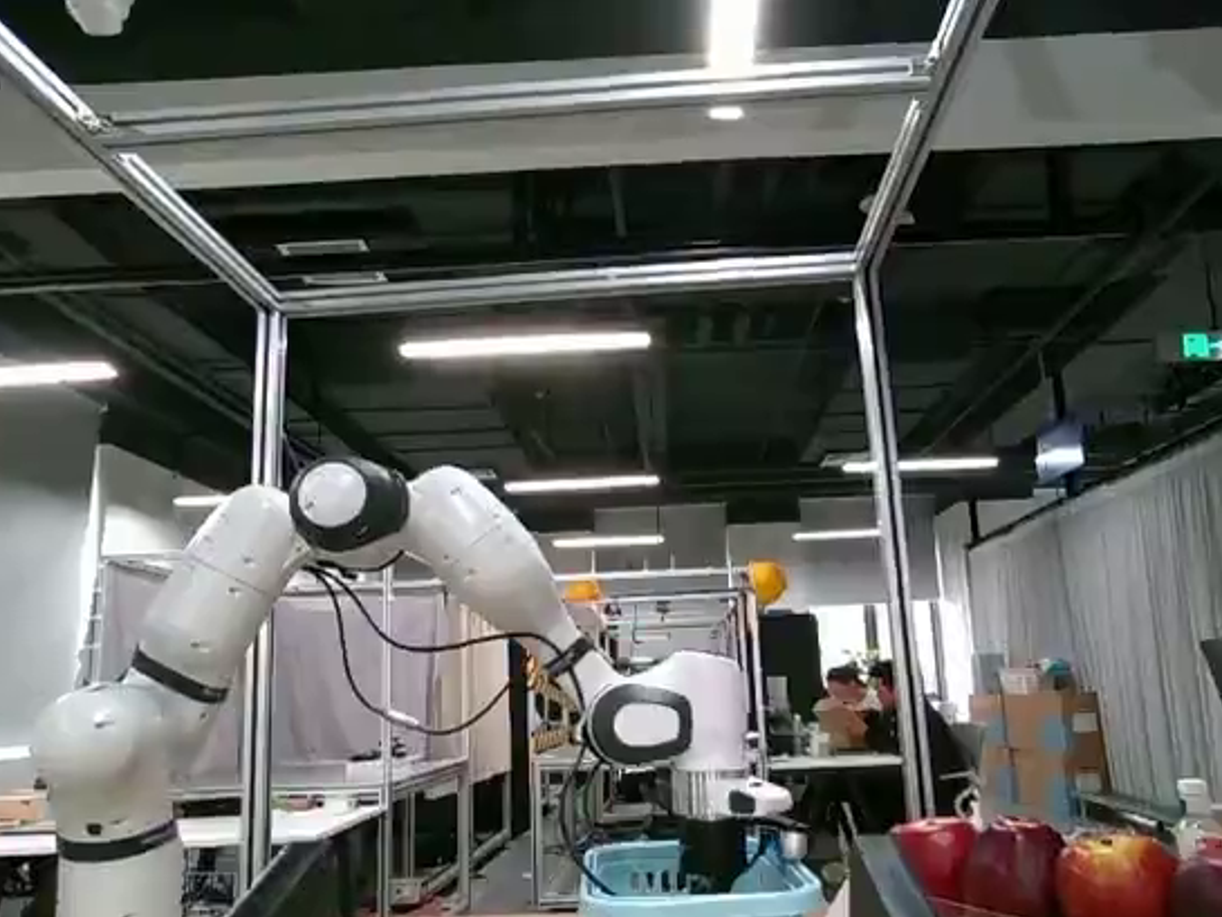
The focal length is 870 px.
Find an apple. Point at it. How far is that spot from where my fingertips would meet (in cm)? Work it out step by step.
Where the fingertips would meet: at (601, 839), depth ≈ 15.6 cm
Apple: at (1012, 857), depth ≈ 58.5 cm
Forward = object depth - fingertip depth = 58.5 - 15.6 = 42.9 cm
Right of the fingertips ≈ 25.5 cm
Down from the fingertips ≈ 16.4 cm
Distance = √(forward² + right² + down²) = √(42.9² + 25.5² + 16.4²) = 52.5 cm
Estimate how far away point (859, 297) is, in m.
1.596
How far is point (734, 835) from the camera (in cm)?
94.6
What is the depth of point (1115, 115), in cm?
264.5
